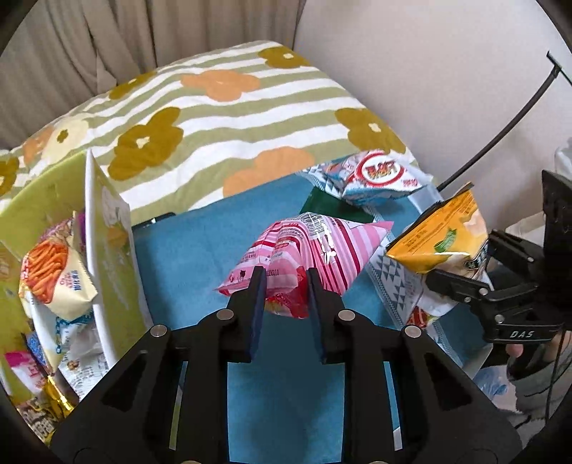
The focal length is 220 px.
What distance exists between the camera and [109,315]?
0.108m

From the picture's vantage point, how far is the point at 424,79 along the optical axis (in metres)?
0.561

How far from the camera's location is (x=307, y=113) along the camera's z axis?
2.180 feet

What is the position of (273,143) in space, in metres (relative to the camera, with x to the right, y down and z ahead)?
(-0.034, -0.205, 0.575)

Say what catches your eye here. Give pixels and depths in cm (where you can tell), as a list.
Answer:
- dark green flat packet (333, 207): 29.8 cm
- pink striped snack bag (311, 250): 13.8 cm
- green box (111, 243): 15.7 cm
- striped flowered pillow (215, 118): 57.4 cm
- blue cloth (200, 257): 24.8 cm
- black cable (502, 133)

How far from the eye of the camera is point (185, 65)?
0.746 m

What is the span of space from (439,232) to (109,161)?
76.6 centimetres

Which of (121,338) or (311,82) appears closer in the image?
(121,338)

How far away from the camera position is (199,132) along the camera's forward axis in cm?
52.0

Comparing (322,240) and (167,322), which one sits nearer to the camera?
(322,240)

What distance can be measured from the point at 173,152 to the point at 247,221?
0.366m

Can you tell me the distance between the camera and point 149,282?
22.2 centimetres

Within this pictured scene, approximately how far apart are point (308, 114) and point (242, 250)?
0.566 metres

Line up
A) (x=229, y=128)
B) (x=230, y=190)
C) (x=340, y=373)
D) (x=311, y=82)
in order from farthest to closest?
1. (x=311, y=82)
2. (x=229, y=128)
3. (x=230, y=190)
4. (x=340, y=373)

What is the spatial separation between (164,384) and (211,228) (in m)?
0.231

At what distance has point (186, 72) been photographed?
2.220ft

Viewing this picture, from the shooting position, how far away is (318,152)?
0.583m

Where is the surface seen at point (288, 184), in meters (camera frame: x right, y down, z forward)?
(0.004, -0.051, 0.323)
